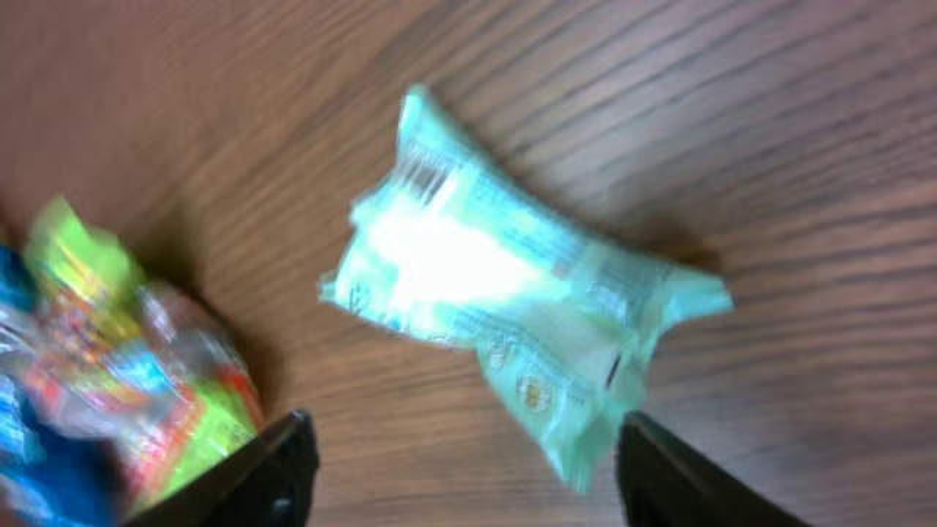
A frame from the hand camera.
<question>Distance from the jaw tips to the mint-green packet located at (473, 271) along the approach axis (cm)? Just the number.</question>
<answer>6.3</answer>
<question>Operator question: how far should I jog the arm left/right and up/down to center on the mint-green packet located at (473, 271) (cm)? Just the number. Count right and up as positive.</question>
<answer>(+0.3, +0.6)</answer>
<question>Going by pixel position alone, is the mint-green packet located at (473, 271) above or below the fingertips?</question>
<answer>above</answer>
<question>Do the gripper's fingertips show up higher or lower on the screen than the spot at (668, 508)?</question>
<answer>higher</answer>
